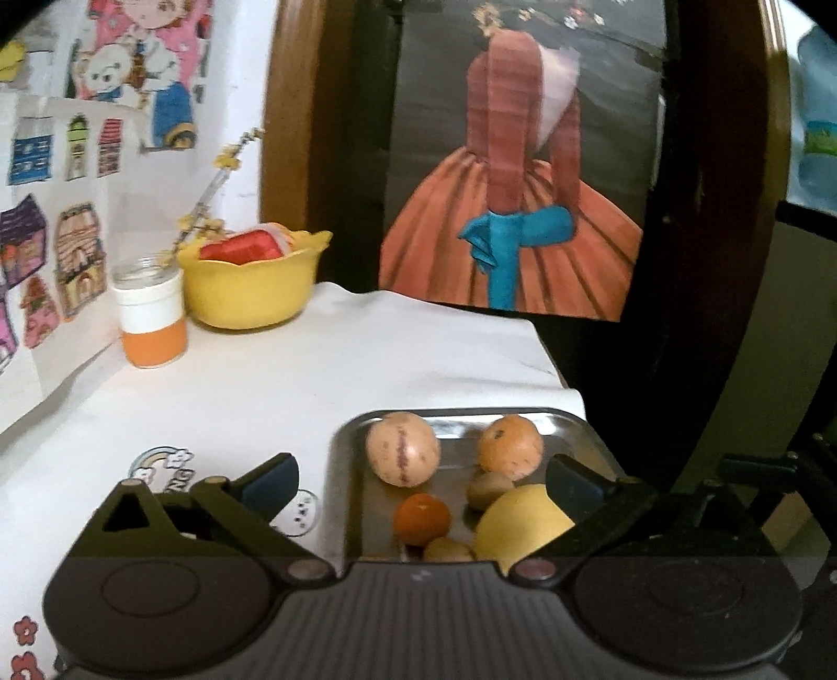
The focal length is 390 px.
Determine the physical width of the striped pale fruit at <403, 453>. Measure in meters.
0.049 m.
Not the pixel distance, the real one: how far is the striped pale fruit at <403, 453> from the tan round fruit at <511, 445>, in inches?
2.8 in.
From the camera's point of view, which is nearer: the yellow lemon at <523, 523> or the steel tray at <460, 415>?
The yellow lemon.
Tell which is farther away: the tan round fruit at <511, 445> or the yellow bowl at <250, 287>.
The yellow bowl.
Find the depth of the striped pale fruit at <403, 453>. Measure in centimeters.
23.8 cm.
